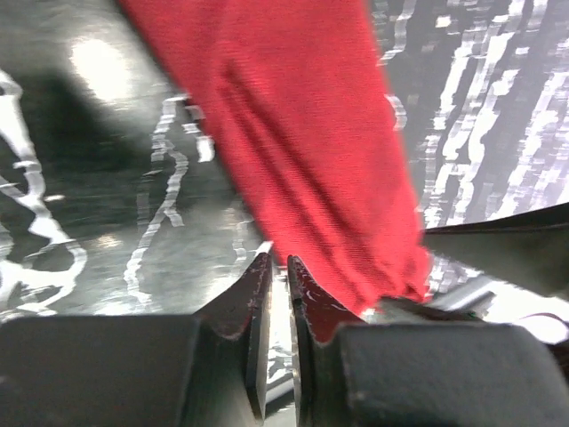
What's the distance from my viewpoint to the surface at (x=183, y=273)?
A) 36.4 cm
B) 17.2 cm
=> B)
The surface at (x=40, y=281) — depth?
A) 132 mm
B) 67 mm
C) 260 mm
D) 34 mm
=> A)
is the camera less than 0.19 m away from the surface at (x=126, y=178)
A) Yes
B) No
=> A)
